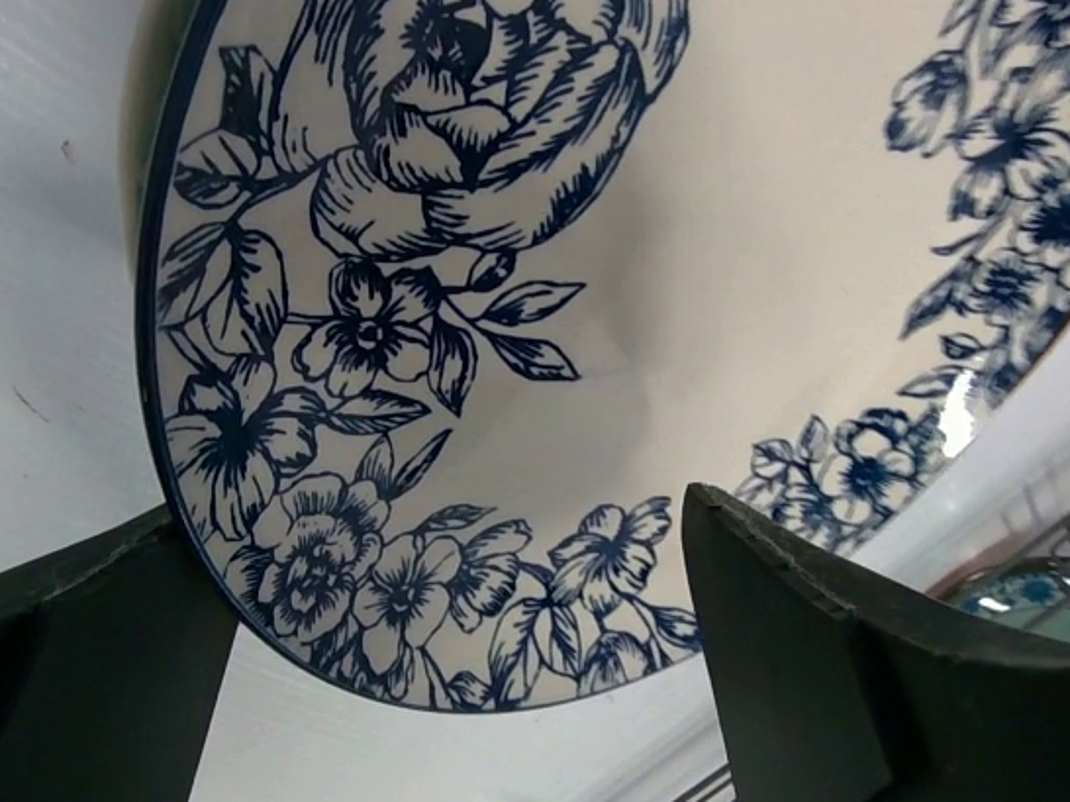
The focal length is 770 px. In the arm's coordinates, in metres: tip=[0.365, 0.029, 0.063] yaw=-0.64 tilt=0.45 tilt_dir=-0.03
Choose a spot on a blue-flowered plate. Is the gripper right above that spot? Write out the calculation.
Blue-flowered plate: at (528, 126)
Going straight down, the gripper lands at: (455, 469)
Error right in the image ≈ 0.020 m
Error up in the image ≈ 0.061 m
Image right, in the arm's axes = (cos(yaw), sin(yaw)) = (cos(-0.64), sin(-0.64)) = (0.802, -0.597)
Image up, in the arm's axes = (-sin(yaw), cos(yaw)) = (0.597, 0.802)
Move = error right · image right + error up · image up = 0.020 · (0.802, -0.597) + 0.061 · (0.597, 0.802) = (0.052, 0.037) m
Target = tip + move = (0.365, 0.029) + (0.052, 0.037) = (0.417, 0.066) m
Length of the move = √(0.052² + 0.037²) = 0.064 m
Lined up (within 0.02 m)? 0.064 ≥ 0.02, so no
